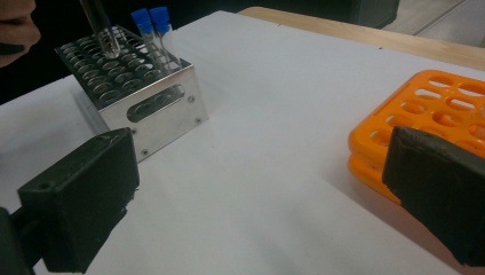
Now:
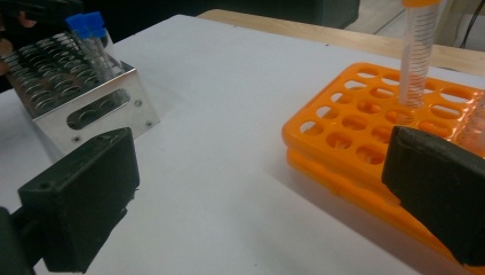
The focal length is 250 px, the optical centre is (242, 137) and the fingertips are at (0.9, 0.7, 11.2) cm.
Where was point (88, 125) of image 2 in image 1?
[144, 118]
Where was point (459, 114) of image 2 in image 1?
out of view
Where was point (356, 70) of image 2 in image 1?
[427, 78]
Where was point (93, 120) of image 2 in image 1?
[148, 114]
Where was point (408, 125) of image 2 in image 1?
out of view
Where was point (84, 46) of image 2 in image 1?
[143, 40]
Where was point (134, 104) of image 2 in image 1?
[187, 100]
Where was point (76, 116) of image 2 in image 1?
[133, 109]
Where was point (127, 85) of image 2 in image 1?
[183, 81]
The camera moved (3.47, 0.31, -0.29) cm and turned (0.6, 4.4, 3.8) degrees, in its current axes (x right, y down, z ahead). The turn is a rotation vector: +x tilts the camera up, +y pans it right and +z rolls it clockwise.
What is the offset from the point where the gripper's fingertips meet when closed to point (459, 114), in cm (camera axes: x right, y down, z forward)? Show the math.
In image 1: out of view, so can't triangulate
Depth by eye ≈ 17.5 cm
Right of the camera ≈ 15.4 cm
Down from the camera ≈ -1.6 cm
From the fingertips = (right, down, depth) - fingertips = (15.4, -1.6, 17.5) - (0.9, 0.7, 11.2) = (14.5, -2.3, 6.3) cm
Between the fingers? no
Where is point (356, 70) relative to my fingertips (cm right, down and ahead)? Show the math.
In image 1: (427, 78)
Lens distortion: small
With the camera's turn undone = (427, 78) rotated by (-0.6, -4.4, -3.8) degrees = (395, 73)
Parallax in x = 395 - 356 = 39 px
Pixels from centre = 395 - 242 = 153 px
Depth = (focal length * move right - pixels from centre * move ahead) / parallax = (250 * 3.47 - 153 * (-0.29)) / 39 = (867.5 - (-44.37)) / 39 = 911.87 / 39 = 23.4 cm
Right of the camera = (x - centre x) * depth / focal length = (356 - 242) * 23.4 / 250 = 10.7 cm
Down from the camera = (y - centre y) * depth / focal length = (70 - 137) * 23.4 / 250 = -6.3 cm
From the fingertips = (right, down, depth) - fingertips = (10.7, -6.3, 23.4) - (0.9, 0.7, 11.2) = (9.8, -7.0, 12.2) cm
Between the fingers? no
